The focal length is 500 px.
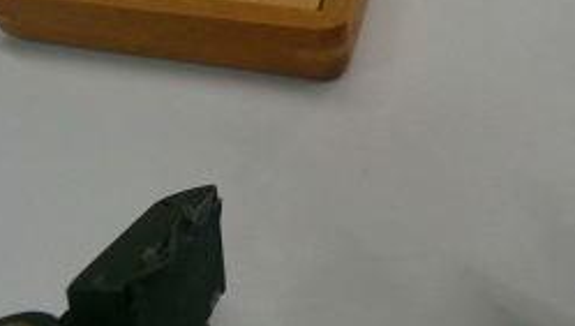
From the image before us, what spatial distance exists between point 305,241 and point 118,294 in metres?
0.071

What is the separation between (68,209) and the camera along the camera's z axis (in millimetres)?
145

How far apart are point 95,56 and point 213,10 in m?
0.050

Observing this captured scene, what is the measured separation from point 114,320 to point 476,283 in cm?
8.7

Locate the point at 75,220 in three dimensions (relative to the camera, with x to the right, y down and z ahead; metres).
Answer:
(-0.056, 0.016, 0.143)

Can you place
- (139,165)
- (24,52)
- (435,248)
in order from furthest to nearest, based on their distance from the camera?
(24,52) > (139,165) > (435,248)

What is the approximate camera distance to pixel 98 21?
6.48 inches

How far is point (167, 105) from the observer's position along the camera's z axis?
162 mm

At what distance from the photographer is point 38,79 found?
175 mm

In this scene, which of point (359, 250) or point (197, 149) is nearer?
point (359, 250)

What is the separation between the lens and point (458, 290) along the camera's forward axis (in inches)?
4.64

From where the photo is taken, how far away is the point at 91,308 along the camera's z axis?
0.214 ft

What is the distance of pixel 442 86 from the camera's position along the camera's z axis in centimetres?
15.5

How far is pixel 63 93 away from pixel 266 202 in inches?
3.09

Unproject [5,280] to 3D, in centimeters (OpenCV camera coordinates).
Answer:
(-7.0, 3.0, 13.5)

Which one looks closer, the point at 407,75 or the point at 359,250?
the point at 359,250

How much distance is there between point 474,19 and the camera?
0.170 meters

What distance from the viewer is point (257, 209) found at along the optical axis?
0.452ft

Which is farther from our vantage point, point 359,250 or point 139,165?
point 139,165

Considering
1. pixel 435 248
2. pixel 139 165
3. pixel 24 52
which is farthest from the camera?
pixel 24 52

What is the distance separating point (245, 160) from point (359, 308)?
0.177 feet

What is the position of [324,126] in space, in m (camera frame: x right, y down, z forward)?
(0.011, -0.011, 0.151)
